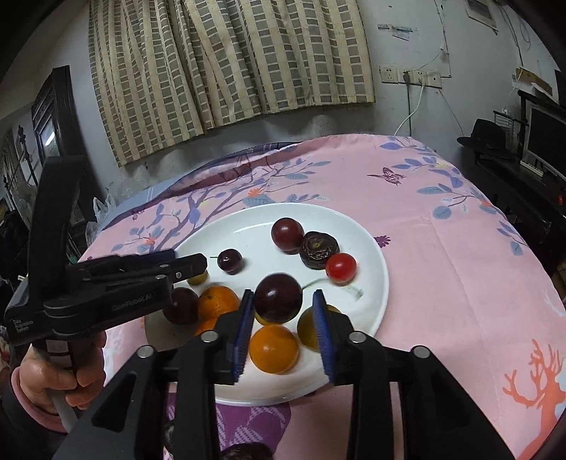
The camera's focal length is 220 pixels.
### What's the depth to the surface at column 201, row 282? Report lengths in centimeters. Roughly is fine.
About 25 cm.

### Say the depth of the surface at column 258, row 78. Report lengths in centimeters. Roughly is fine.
About 73 cm.

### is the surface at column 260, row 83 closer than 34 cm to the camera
No.

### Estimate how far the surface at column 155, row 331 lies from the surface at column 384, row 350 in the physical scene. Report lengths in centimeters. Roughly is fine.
About 21 cm.

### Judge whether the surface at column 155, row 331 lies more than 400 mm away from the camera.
No.

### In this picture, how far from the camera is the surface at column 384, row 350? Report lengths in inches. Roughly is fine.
About 3 in.

